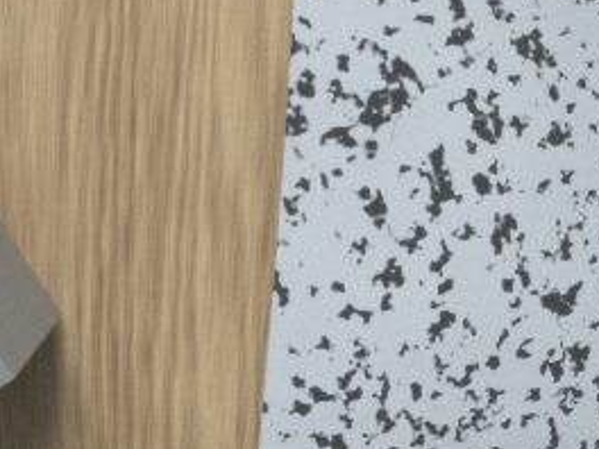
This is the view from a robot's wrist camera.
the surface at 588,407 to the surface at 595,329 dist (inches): 0.9
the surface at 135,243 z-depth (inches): 5.6
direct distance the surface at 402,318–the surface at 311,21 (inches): 2.9
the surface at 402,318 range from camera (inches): 6.2
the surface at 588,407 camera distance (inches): 6.7
